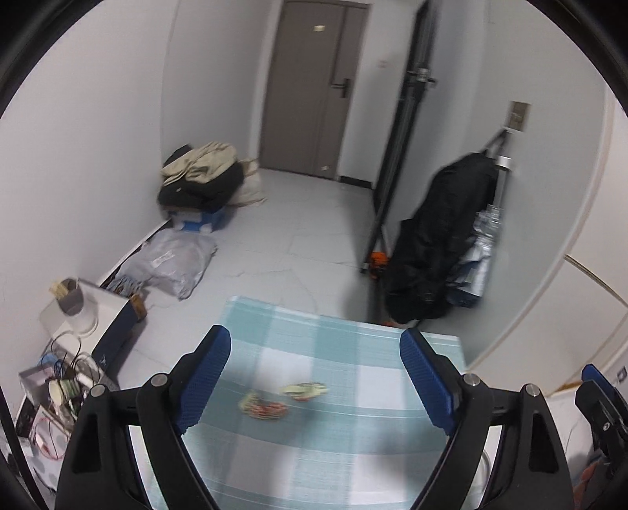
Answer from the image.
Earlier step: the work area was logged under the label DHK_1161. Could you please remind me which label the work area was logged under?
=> The work area was logged under the label DHK_1161.
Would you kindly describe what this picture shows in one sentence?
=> A wide-angle view past two dark gripper fingers with blue pads shows a checked cloth with two small items on it, a white-floored room with clutter along the left wall, a black bag hanging on the right and a door at the back.
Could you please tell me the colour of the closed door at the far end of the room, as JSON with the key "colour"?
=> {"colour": "grey-brown"}
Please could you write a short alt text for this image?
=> A gripper's two blue-padded fingers reach over a checked cloth holding two small colourful items, with a cluttered hallway behind.
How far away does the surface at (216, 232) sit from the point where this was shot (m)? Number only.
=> 1.290
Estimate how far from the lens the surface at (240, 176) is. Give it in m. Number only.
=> 1.247
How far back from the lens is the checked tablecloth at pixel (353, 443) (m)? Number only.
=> 0.246
